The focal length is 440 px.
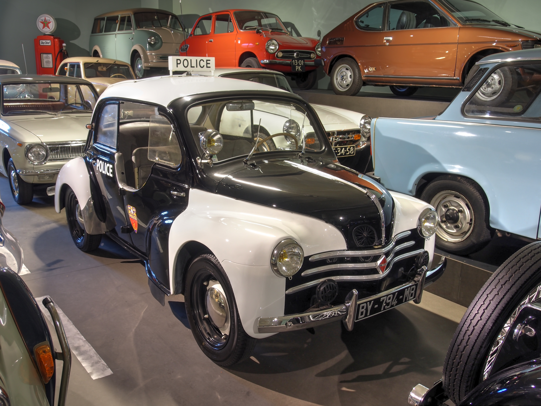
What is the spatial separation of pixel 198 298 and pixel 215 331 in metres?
0.23

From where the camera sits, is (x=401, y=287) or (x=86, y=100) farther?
(x=86, y=100)

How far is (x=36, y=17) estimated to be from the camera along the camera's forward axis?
565 inches

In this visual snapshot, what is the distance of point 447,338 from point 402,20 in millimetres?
5000

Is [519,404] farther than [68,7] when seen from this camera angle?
No

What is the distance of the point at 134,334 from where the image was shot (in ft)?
9.71

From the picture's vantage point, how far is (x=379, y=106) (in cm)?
663

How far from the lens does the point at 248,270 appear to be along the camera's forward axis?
87.7 inches

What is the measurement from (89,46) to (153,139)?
14296mm

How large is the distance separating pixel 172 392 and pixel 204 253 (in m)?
0.79

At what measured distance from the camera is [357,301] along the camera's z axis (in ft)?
7.74

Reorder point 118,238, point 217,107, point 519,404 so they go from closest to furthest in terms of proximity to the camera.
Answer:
point 519,404 < point 217,107 < point 118,238

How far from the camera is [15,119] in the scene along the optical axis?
5.76m

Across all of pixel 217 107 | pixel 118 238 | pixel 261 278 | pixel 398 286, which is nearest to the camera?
pixel 261 278

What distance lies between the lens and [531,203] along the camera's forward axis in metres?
3.17

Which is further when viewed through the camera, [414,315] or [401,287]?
[414,315]

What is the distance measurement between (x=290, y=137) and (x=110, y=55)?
1107 centimetres

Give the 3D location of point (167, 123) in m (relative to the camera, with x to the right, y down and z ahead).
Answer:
(-0.70, -0.55, 3.00)

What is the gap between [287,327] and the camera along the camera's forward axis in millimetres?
2238

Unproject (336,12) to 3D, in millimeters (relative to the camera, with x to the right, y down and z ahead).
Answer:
(1482, -4276, 9883)

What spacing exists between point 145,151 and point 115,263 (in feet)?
3.71

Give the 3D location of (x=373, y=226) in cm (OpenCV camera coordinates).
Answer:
(60, 14, 256)

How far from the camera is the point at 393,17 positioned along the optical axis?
21.0ft
